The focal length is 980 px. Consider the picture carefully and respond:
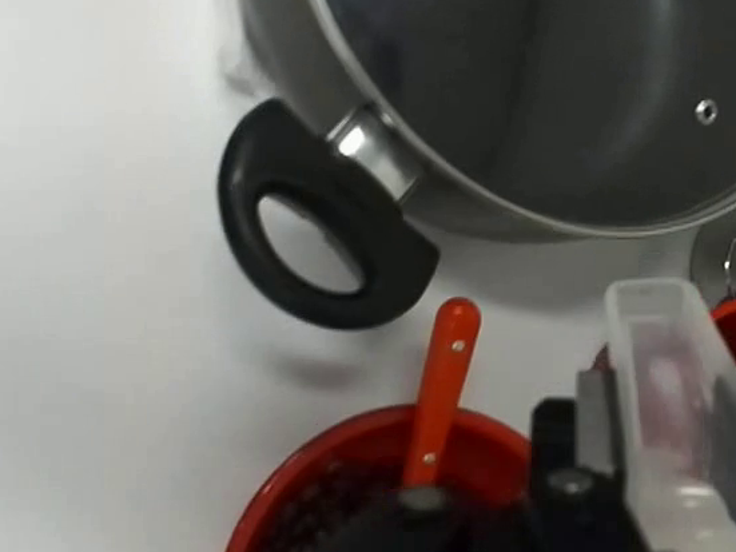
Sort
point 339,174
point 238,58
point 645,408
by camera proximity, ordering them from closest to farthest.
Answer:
point 645,408, point 339,174, point 238,58

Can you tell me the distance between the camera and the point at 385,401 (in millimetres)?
430

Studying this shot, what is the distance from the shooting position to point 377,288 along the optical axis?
320 mm

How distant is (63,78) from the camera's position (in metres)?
0.405

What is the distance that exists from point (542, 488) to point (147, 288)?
0.994 feet

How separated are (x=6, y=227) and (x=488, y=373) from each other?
0.209 m

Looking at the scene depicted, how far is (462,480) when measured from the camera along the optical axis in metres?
0.401

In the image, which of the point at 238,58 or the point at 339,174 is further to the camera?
the point at 238,58

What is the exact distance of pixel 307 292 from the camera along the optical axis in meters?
0.310

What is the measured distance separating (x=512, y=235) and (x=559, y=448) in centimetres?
24.8

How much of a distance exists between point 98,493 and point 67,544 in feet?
0.071

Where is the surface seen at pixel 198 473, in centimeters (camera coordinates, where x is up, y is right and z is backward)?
(-8.0, -6.8, -40.4)

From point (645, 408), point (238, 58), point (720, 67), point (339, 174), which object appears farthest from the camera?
point (238, 58)

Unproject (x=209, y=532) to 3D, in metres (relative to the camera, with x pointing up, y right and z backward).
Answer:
(-0.104, -0.064, -0.403)

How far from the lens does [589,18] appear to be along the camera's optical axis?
34.4cm

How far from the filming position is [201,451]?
1.329 feet

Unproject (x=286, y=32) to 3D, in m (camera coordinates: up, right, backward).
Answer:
(0.087, -0.028, -0.363)

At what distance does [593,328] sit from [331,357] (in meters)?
0.133

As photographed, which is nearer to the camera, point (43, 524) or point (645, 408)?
point (645, 408)

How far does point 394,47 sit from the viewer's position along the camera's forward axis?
327mm

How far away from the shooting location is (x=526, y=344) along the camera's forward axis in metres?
0.457

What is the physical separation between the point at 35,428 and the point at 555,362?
0.227 meters

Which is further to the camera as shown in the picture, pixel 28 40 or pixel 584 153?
pixel 28 40
